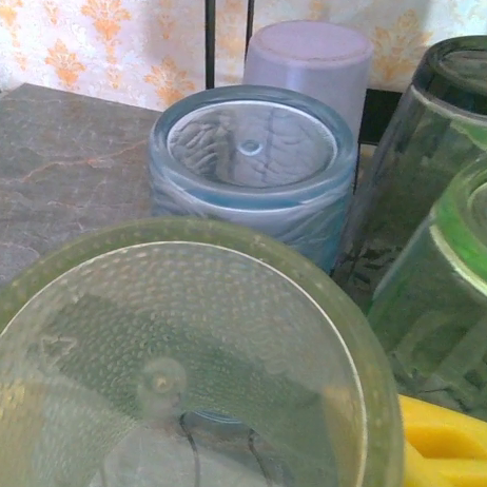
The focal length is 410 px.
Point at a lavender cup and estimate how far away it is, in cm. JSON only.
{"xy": [307, 55], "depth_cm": 19.1}
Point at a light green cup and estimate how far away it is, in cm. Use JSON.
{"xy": [159, 345], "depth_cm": 7.6}
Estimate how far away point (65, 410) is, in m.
0.071
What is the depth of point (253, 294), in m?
0.069
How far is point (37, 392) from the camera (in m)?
0.065
